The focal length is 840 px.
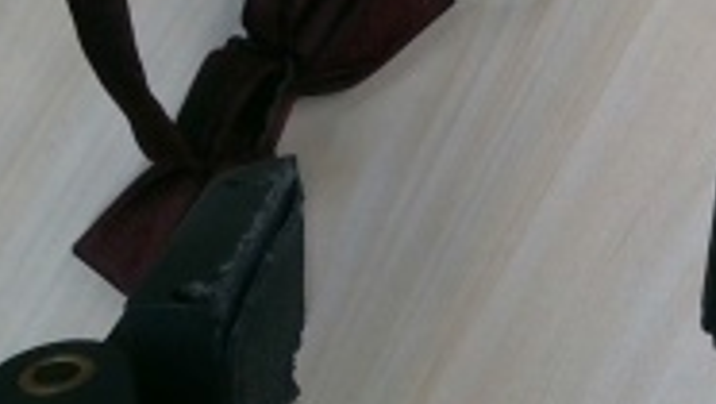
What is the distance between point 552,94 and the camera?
226 mm

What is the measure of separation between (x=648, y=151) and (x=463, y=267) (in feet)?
0.195

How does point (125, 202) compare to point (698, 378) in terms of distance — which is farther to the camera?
point (125, 202)

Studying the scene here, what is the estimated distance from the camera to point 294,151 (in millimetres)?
236

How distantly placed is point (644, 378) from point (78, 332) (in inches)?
6.13

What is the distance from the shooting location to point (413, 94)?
232mm

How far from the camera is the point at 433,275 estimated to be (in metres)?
0.228

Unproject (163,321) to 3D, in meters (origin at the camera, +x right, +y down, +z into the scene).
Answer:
(-0.016, 0.010, 0.073)

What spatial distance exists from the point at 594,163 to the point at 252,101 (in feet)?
0.304

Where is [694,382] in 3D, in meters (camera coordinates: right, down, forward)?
(0.089, 0.048, 0.216)

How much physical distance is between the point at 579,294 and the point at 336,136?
79 millimetres

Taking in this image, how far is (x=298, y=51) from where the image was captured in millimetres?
222

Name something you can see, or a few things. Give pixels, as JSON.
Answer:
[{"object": "dark brown bow tie", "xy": [282, 36]}]

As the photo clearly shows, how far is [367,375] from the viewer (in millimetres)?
229

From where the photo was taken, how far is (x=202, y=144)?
0.215m

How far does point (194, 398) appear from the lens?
0.075 m
